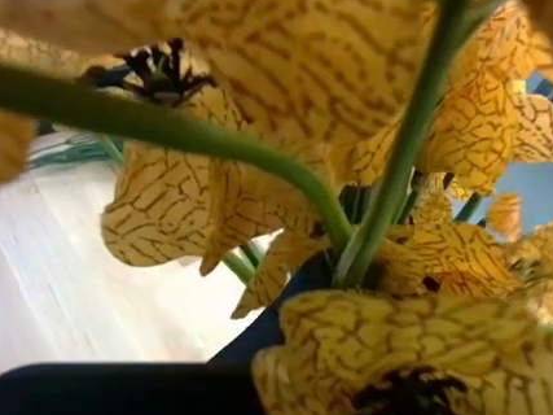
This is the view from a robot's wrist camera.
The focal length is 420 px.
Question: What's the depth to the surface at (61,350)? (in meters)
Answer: 0.299 m, roughly.

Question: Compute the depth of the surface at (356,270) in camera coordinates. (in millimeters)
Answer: 88 mm or so.

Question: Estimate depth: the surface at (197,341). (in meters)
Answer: 0.322 m, roughly.

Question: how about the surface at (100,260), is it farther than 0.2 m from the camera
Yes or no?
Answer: yes

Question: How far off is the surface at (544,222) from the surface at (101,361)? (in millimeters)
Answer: Straight line: 2050 mm.

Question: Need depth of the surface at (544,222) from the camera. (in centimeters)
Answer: Somewhere near 183.7 cm.

